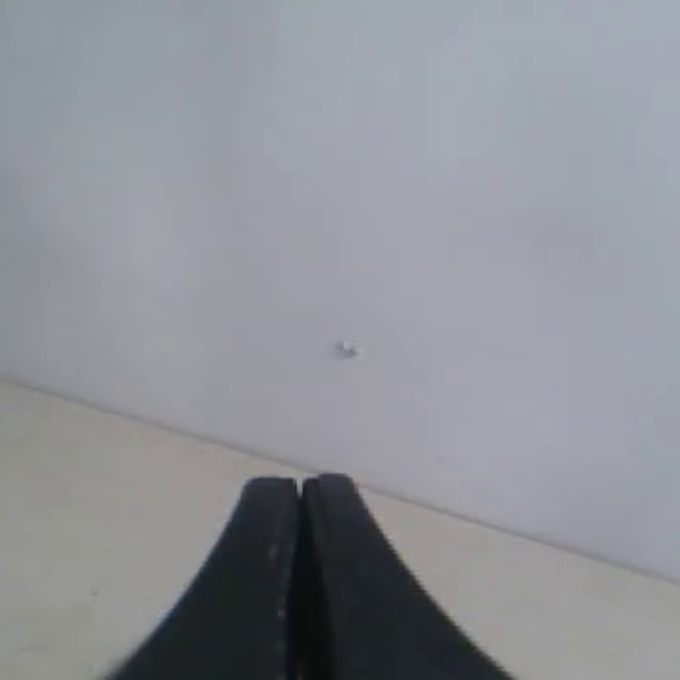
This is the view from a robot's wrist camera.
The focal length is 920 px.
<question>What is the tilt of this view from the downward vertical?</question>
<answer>~68°</answer>
